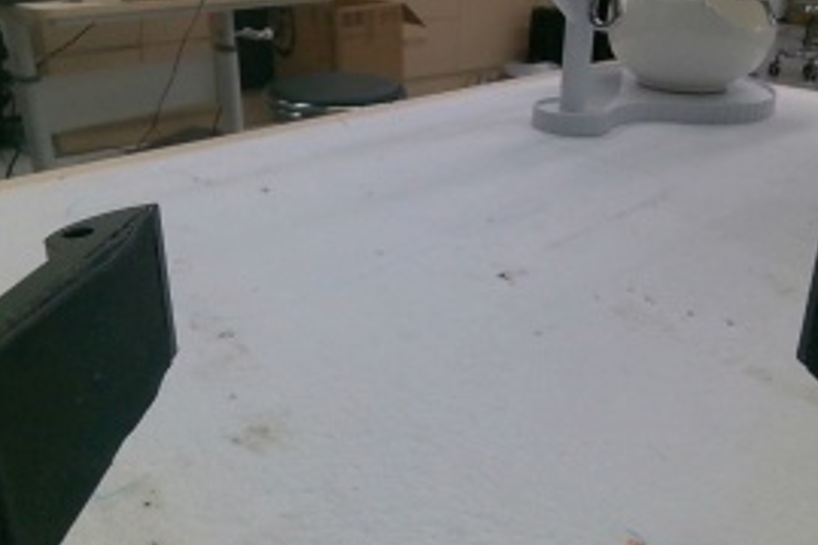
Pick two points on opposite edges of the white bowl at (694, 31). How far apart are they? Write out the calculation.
Actual span: about 11.6 cm
Opposite edges: (625, 7), (759, 65)
Span in the image = sqrt((759 - 625)^2 + (65 - 7)^2) = 146 px
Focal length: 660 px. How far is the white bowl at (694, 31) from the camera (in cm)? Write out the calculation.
Depth = focal length * actual span / span in the image = 660 * 11.6 / 146 = 52.4 cm
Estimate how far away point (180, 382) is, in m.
0.202
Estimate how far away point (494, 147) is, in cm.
44.3
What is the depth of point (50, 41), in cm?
175.2
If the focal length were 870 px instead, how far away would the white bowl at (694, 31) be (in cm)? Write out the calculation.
Depth = focal length * actual span / span in the image = 870 * 11.6 / 146 = 69.1 cm
